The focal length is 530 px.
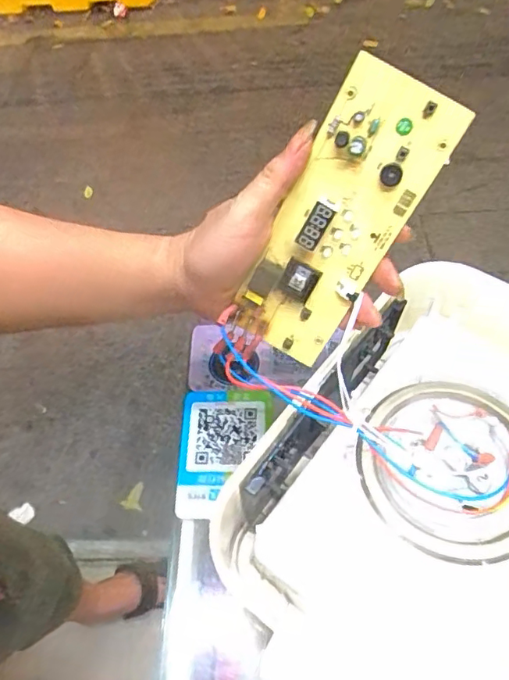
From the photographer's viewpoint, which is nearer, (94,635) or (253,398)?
(253,398)

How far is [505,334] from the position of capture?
0.466 meters

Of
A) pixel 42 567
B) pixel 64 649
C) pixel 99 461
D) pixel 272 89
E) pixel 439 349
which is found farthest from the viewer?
pixel 272 89

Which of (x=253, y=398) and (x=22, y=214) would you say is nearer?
(x=22, y=214)

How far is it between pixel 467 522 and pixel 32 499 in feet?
4.843

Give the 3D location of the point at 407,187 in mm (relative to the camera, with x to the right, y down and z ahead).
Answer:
(94, -93, 324)

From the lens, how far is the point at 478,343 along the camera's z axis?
0.482 meters

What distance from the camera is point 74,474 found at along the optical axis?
1.569 metres

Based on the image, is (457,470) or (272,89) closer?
(457,470)

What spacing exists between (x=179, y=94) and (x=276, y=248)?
238.4 centimetres

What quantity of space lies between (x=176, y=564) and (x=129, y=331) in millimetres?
1380

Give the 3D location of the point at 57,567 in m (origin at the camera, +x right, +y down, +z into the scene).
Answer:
(-0.284, 0.328, 0.764)

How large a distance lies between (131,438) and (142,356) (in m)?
0.304

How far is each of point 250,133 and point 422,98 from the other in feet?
6.822

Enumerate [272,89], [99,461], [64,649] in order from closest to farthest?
[64,649]
[99,461]
[272,89]

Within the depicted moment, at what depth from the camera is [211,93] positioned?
2399mm

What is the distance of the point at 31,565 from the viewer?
695 millimetres

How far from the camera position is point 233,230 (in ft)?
1.109

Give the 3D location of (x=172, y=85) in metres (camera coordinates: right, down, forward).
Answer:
(-0.392, -1.208, 2.516)

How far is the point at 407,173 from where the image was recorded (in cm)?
32.0

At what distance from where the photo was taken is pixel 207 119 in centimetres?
235.2

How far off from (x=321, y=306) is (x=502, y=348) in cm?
20.7

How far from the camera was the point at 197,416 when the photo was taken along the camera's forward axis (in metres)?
0.527
